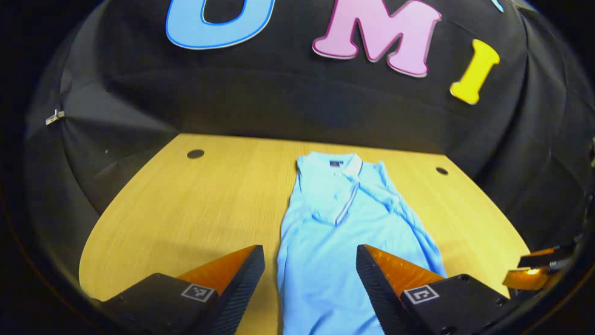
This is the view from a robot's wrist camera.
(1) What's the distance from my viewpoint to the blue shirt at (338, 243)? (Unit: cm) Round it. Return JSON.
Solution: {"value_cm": 31}
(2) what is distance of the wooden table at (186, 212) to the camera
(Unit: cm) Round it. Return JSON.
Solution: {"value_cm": 34}
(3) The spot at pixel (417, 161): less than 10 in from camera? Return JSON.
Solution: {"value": false}
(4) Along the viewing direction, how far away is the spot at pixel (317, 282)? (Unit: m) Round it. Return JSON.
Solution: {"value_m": 0.25}
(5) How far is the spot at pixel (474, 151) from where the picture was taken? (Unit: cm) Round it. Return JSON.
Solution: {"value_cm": 63}
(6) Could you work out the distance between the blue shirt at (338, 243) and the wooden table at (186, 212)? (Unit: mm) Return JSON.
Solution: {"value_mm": 296}
